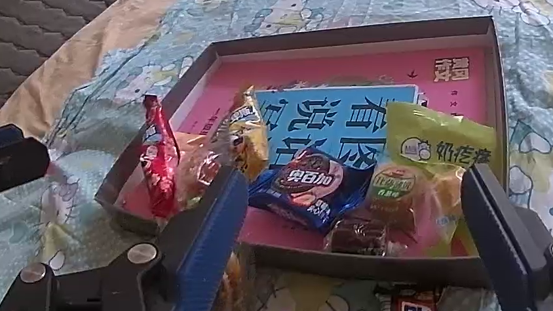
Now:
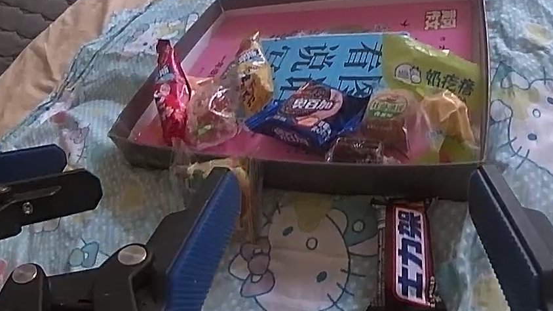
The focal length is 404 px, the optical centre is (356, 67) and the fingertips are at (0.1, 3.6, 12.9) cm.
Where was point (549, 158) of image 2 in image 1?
out of view
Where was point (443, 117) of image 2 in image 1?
[456, 200]
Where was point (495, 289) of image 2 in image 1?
out of view
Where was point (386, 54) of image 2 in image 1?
[391, 123]
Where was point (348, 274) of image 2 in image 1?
out of view
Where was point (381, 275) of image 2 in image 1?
out of view
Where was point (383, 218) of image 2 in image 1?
out of view
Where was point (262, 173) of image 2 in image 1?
[253, 258]
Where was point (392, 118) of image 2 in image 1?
[398, 198]
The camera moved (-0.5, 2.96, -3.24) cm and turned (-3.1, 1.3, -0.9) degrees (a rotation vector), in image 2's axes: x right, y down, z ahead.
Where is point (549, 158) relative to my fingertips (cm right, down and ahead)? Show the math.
In image 1: out of view, so can't triangulate
Depth by eye ≈ 22.9 cm
Right of the camera ≈ 12.1 cm
Down from the camera ≈ 5.7 cm
From the fingertips = (right, down, depth) - fingertips = (12.1, 5.7, 22.9) - (0.1, 3.6, 12.9) = (12.0, 2.1, 10.0) cm
Between the fingers? no
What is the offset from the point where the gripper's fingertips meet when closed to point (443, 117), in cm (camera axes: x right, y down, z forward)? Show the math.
In image 1: (456, 200)
Lens distortion: too large to triangulate
Depth by eye ≈ 23.2 cm
Right of the camera = (x - centre x) · depth / focal length = (443 - 356) · 23.2 / 404 = 5.0 cm
Down from the camera = (y - centre y) · depth / focal length = (117 - 67) · 23.2 / 404 = 2.9 cm
From the fingertips = (right, down, depth) - fingertips = (5.0, 2.9, 23.2) - (0.1, 3.6, 12.9) = (4.9, -0.7, 10.3) cm
Between the fingers? no
